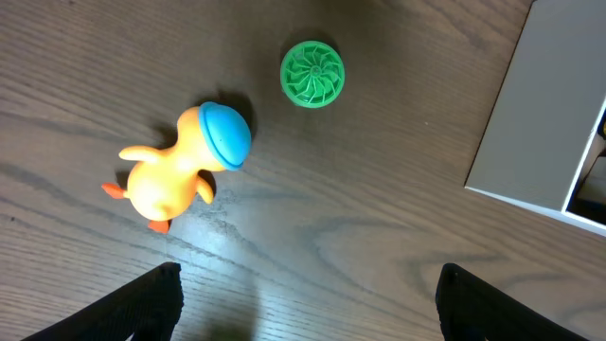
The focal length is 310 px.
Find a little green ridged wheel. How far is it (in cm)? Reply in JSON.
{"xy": [312, 70], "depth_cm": 23.8}
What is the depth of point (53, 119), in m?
0.241
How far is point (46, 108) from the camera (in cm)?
24.0
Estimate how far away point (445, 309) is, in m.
0.088
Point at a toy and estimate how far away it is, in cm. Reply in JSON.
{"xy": [211, 148], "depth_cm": 21.2}
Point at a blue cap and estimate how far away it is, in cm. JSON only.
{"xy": [223, 126], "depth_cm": 21.6}
